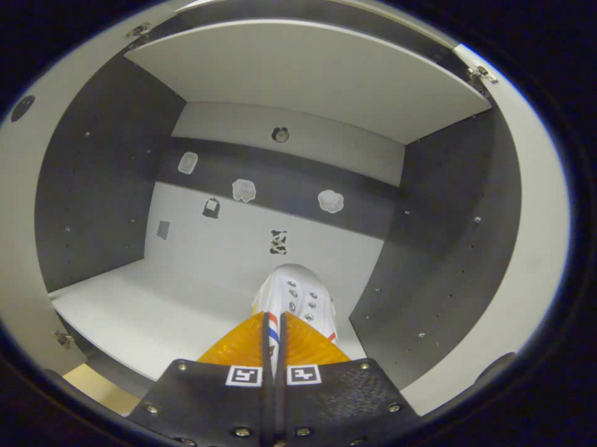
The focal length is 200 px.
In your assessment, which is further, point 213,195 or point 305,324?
point 213,195

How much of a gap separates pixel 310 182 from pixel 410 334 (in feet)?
1.036

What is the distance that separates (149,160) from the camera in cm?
29.1

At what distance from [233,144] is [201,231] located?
0.665 feet

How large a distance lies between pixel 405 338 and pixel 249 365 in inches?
8.50

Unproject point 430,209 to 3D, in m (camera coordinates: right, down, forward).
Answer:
(0.190, -0.023, 0.242)

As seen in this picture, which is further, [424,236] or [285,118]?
[285,118]

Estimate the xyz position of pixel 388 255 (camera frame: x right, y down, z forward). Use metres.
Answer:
(0.164, 0.064, 0.332)

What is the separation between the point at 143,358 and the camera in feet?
0.388

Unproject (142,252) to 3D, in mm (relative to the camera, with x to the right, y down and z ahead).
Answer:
(-351, 76, 348)

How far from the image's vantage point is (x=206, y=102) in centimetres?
31.7

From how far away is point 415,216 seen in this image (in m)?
0.278

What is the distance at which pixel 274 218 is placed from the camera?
35.9 cm

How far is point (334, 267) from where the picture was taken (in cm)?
37.0

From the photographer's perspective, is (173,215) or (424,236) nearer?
(424,236)

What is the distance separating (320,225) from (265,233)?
10.1 cm

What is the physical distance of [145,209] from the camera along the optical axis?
1.069ft

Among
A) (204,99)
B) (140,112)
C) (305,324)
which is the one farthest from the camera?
(204,99)

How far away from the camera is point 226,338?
91 mm

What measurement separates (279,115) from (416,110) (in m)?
0.253

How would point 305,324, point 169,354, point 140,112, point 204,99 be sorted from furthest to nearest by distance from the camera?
point 204,99
point 140,112
point 169,354
point 305,324

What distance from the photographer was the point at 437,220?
21.9 cm

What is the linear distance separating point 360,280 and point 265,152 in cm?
33.7
